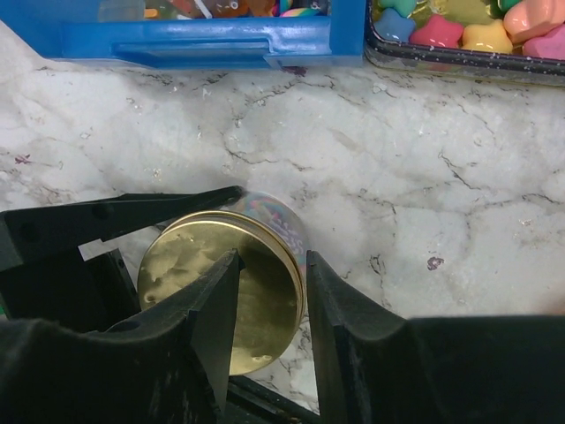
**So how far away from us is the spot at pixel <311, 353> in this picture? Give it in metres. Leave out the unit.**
0.238

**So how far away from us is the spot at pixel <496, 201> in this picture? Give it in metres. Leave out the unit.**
0.190

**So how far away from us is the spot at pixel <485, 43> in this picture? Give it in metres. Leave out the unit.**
0.158

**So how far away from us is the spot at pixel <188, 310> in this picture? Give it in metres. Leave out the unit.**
0.084

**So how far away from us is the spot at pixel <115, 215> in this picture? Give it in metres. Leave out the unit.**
0.166

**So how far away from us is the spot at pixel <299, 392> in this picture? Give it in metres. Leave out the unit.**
0.247

